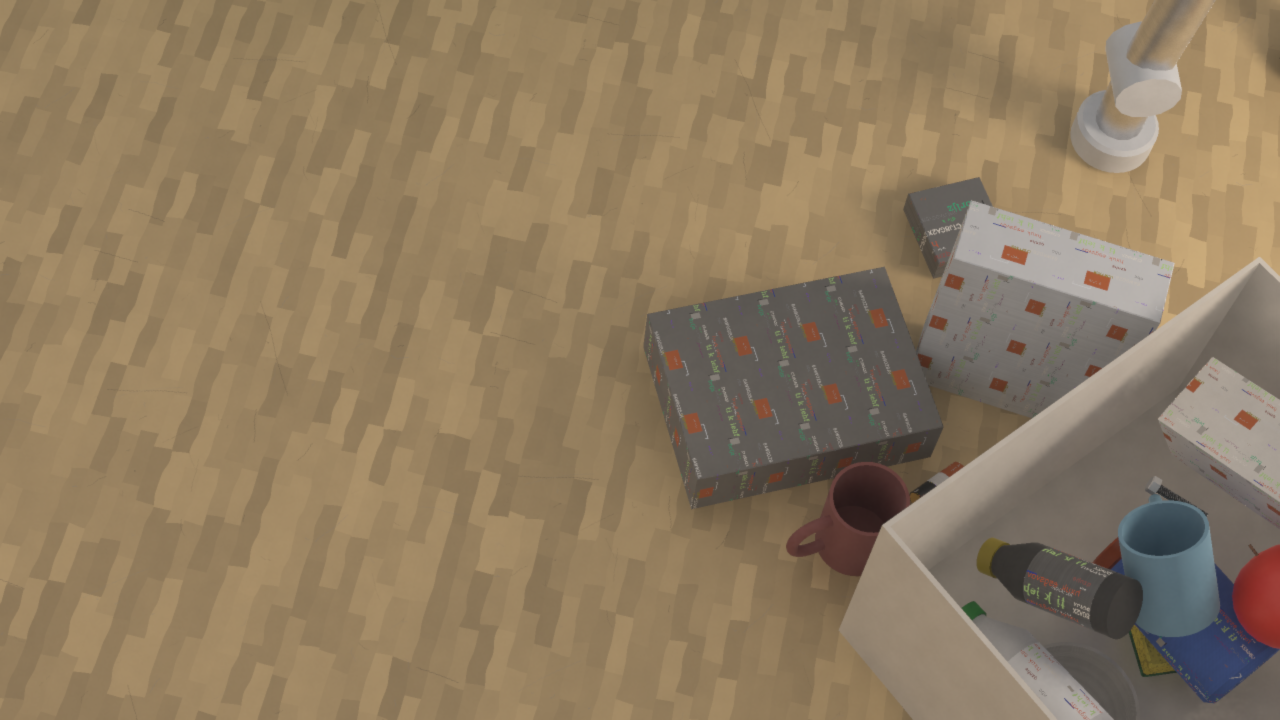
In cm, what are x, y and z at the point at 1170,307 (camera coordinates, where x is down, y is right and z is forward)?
(-4.8, 48.8, 179.8)

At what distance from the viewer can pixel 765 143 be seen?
1.859m

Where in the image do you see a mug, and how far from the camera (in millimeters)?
[858, 506], 1681 millimeters

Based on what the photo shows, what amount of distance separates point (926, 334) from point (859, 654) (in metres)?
0.278

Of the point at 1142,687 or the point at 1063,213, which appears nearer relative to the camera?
the point at 1142,687

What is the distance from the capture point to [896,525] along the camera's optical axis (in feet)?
4.751

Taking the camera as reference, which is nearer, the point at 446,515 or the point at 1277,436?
the point at 1277,436

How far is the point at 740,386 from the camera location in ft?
5.462

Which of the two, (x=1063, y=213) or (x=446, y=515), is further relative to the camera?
(x=1063, y=213)

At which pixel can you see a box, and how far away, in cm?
[789, 386], 166.7 cm

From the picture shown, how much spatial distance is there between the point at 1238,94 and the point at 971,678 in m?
0.762

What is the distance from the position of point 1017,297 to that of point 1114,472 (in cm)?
22.6

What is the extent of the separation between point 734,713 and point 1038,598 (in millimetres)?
267

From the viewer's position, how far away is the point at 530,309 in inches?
69.26

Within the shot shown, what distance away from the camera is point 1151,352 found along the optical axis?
156.1cm

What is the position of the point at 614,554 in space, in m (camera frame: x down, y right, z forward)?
(0.164, -0.022, 1.652)

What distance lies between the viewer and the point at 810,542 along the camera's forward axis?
164.2cm

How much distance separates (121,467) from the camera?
166.4 cm

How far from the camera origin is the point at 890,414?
1660 mm
